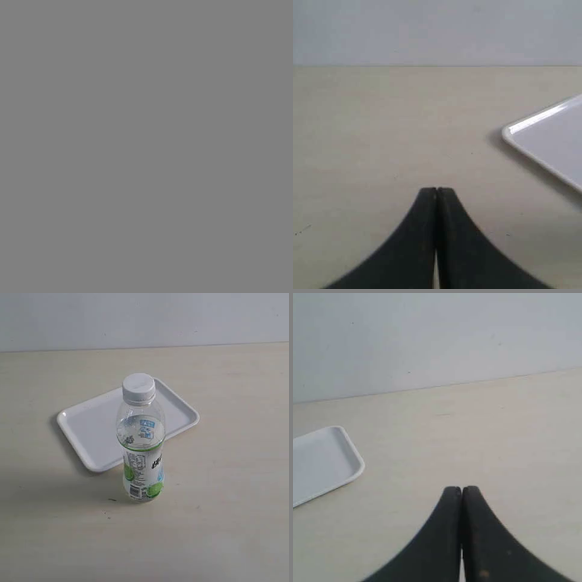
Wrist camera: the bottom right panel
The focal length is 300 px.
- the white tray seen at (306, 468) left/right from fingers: left 24.0 cm
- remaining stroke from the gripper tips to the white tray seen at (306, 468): 32.5 cm
